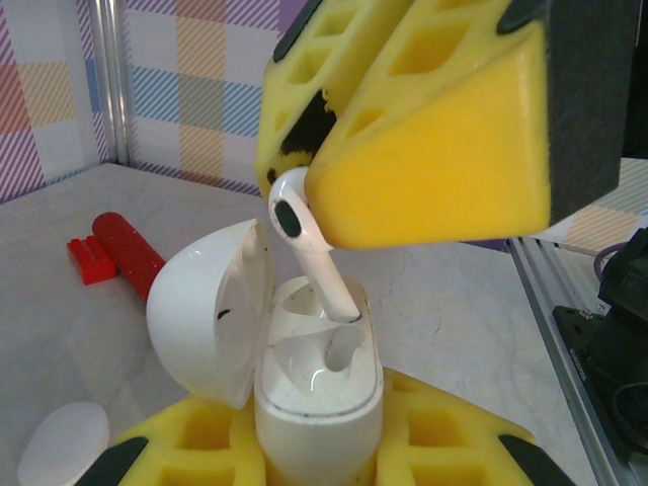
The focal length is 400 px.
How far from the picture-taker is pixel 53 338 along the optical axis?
13.52 inches

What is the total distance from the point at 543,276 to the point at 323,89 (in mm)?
584

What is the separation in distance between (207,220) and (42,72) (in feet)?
1.097

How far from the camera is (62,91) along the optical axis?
0.626 meters

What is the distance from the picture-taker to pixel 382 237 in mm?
65

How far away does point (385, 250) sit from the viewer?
564mm

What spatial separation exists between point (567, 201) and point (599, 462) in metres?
0.351

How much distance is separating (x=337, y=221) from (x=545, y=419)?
0.368m

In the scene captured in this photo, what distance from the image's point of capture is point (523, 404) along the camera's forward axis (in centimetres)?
35.0

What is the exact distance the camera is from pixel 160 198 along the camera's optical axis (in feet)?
2.020

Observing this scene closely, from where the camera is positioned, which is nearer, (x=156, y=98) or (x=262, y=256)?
(x=262, y=256)

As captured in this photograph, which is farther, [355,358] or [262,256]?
[262,256]

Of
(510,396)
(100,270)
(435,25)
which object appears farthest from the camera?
(100,270)

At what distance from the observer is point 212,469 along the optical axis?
0.180 ft

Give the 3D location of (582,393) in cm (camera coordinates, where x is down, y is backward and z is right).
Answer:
(14.0, -36.9, 24.8)

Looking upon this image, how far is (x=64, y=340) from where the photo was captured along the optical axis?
1.129ft

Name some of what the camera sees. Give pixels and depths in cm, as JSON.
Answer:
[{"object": "white charging case", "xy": [319, 390], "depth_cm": 5.6}, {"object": "white earbud", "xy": [304, 238], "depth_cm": 6.4}]

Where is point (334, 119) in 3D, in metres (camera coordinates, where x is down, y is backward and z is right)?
(-0.024, -0.075, 0.003)
